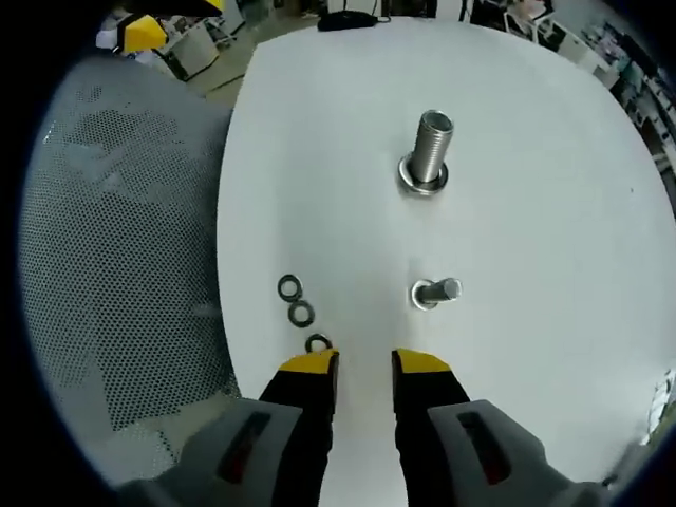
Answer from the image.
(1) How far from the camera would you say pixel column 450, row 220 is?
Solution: 15.7 cm
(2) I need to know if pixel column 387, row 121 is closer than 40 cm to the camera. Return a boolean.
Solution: true
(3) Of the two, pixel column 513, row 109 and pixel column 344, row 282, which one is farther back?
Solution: pixel column 513, row 109
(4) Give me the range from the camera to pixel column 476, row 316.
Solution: 14.0 cm
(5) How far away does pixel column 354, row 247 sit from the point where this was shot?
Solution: 15.9 cm
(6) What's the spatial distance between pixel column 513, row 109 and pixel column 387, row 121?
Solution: 17.8 cm
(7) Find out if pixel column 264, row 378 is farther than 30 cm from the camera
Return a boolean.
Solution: false
